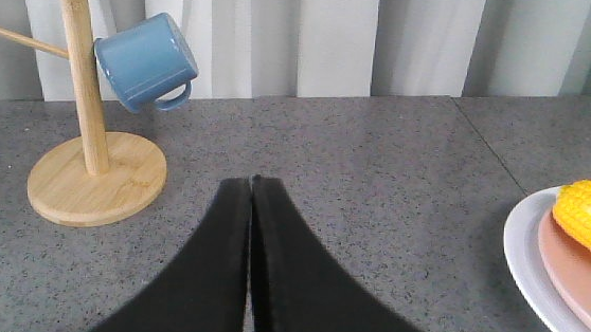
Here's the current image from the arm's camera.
> To get to the white plate seen at (521, 247), what vertical direction in the photo does the cup need to move in?
down
> Horizontally in the photo, is the path from the cup to the white plate seen at (521, 247) to the right or to the left?
right
> Is the cup small enough across to fit between gripper fingers set to 1.3 inches?
nope
